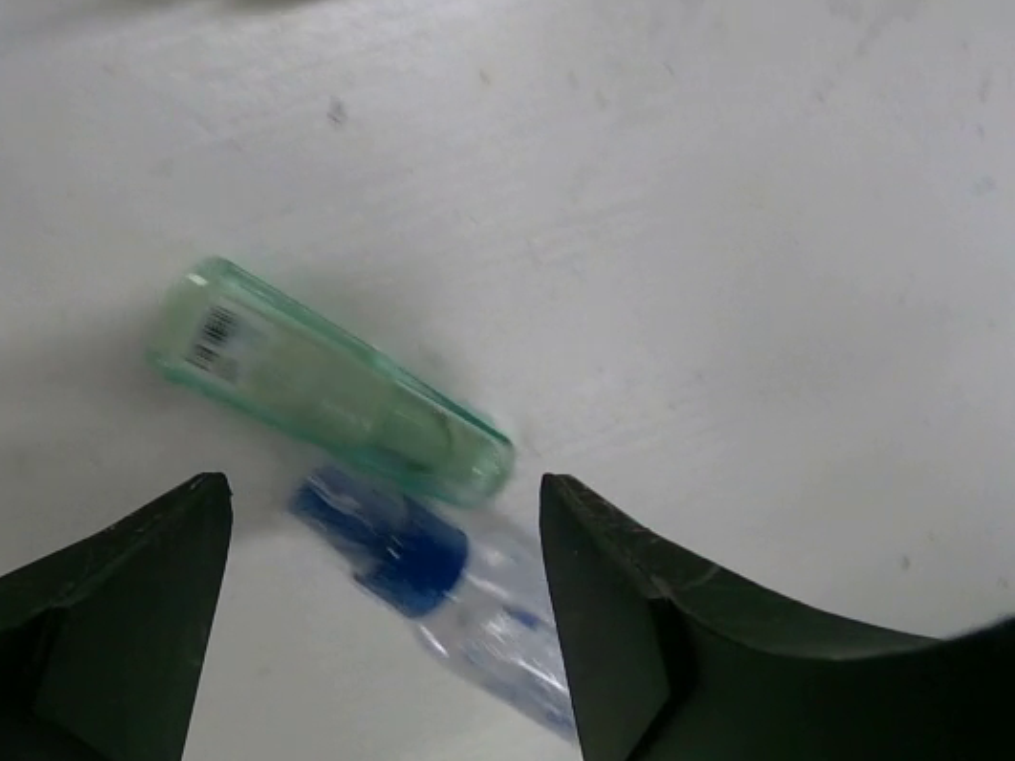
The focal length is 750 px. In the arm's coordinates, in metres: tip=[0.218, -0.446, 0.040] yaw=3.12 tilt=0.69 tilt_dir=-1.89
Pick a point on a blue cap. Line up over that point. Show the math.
Blue cap: at (406, 551)
Where the gripper would land: (361, 460)
Gap right in the picture ~ 0.005 m
Gap up in the picture ~ -0.014 m
Picture right, in the arm's axes = (cos(yaw), sin(yaw)) = (cos(3.12), sin(3.12)) = (-1.000, 0.022)
Picture up, in the arm's axes = (-sin(yaw), cos(yaw)) = (-0.022, -1.000)
Move = gap right * picture right + gap up * picture up = 0.005 * (-1.000, 0.022) + (-0.014) * (-0.022, -1.000) = (-0.005, 0.014) m
Target = tip + move = (0.218, -0.446) + (-0.005, 0.014) = (0.213, -0.432) m
Distance to move = sqrt((-0.005)**2 + 0.014**2) = 0.015 m
Lined up already (within 0.02 m)? 0.015 < 0.02, so yes
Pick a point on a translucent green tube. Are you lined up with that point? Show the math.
Translucent green tube: at (232, 339)
Where the gripper would land: (361, 460)
Gap right in the picture ~ -0.027 m
Gap up in the picture ~ 0.027 m
Picture right, in the arm's axes = (cos(yaw), sin(yaw)) = (cos(3.12), sin(3.12)) = (-1.000, 0.022)
Picture up, in the arm's axes = (-sin(yaw), cos(yaw)) = (-0.022, -1.000)
Move = gap right * picture right + gap up * picture up = -0.027 * (-1.000, 0.022) + 0.027 * (-0.022, -1.000) = (0.026, -0.028) m
Target = tip + move = (0.218, -0.446) + (0.026, -0.028) = (0.244, -0.474) m
Distance to move = sqrt(0.026**2 + (-0.028)**2) = 0.038 m
Lined up (within 0.02 m)? 0.038 >= 0.02, so no
